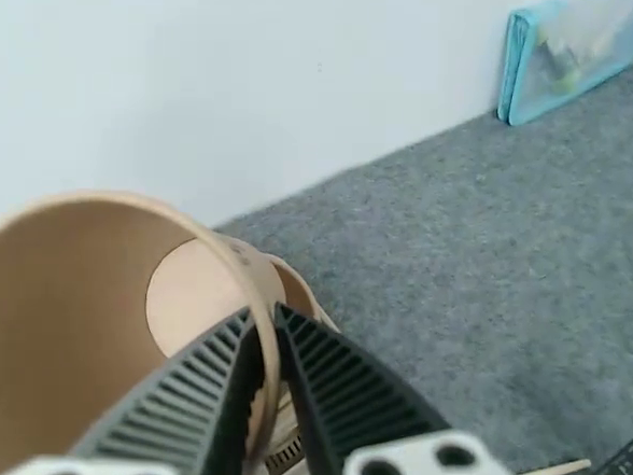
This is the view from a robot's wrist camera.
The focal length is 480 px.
Looking from the camera, how much further away is pixel (x=262, y=192) than pixel (x=179, y=158)?

Roughly 67 mm.

Looking from the camera, how much further away is the light blue pouch near (x=575, y=46) than pixel (x=517, y=378)?

Roughly 111 mm.

